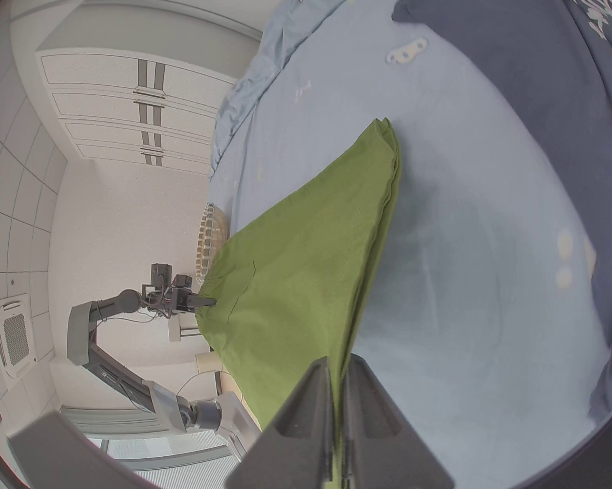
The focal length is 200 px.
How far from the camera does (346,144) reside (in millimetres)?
225

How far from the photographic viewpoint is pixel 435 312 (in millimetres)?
124

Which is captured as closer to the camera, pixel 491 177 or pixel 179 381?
pixel 491 177

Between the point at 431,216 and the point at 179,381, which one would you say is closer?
the point at 431,216

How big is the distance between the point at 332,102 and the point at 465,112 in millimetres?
197

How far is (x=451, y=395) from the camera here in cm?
10.0

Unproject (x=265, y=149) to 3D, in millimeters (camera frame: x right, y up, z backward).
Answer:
(-99, 222, -459)

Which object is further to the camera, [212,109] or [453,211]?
[212,109]

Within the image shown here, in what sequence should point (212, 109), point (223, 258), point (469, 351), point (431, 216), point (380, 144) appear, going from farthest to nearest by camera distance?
1. point (212, 109)
2. point (223, 258)
3. point (380, 144)
4. point (431, 216)
5. point (469, 351)

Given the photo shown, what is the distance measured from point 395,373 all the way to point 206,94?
170.5cm

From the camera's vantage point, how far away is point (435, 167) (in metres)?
0.135

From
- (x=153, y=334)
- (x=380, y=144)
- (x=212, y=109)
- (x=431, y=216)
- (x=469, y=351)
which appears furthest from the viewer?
(x=153, y=334)

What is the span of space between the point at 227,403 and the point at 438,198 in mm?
691

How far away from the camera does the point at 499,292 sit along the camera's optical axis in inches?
3.52

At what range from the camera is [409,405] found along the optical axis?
0.410ft

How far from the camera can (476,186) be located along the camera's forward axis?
4.26 inches

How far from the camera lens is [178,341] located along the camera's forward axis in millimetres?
2879

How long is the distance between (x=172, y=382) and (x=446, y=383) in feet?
14.345

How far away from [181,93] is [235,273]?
1.476m

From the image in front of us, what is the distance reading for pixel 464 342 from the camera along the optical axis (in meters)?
0.103

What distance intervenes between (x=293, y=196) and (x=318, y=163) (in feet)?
0.191

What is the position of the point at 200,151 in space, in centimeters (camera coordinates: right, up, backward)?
(-107.7, 93.4, -187.0)

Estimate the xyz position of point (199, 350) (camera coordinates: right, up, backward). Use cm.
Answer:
(-192.1, -181.4, -316.3)
